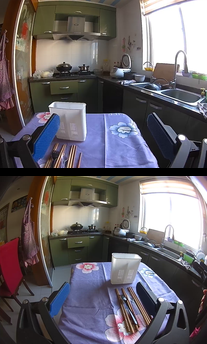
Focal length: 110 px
> What's the range from the camera to the fork at 53,160? Round it. Don't use digits.
twenty-seven centimetres
> Report the depth value at point 185,63. Round it. Don't use digits.
seventy-five centimetres
> From the camera's point of view, which is nearer: the tall faucet at 176,67 or the chopsticks at 68,165?
the chopsticks
> whether point 157,69 is farther from the viewer than the steel sink at 179,94
Return a boolean.
true
